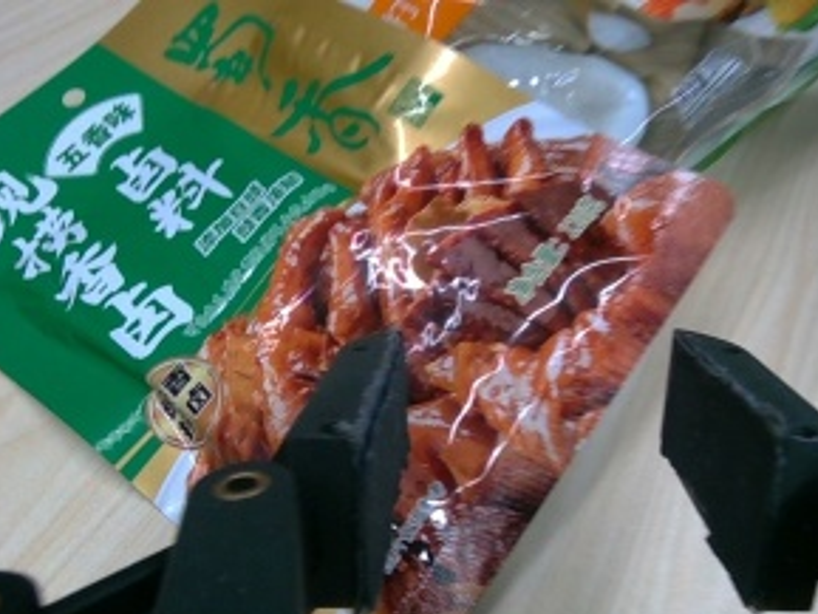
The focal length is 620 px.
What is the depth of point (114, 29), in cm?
22.9
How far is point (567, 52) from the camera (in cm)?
21.9
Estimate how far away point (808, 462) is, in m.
0.071
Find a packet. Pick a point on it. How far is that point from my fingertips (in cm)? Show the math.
Where the fingertips would meet: at (536, 380), depth ≈ 11.4 cm
Packet: at (273, 185), depth ≈ 18.7 cm
Ahead = object depth − fingertip depth = 18.7 − 11.4 = 7.3 cm
Right of the fingertips ≈ -7.4 cm
Down from the fingertips ≈ -5.5 cm
Distance = √(ahead² + right² + down²) = √(7.3² + (-7.4)² + (-5.5)²) = 11.8 cm
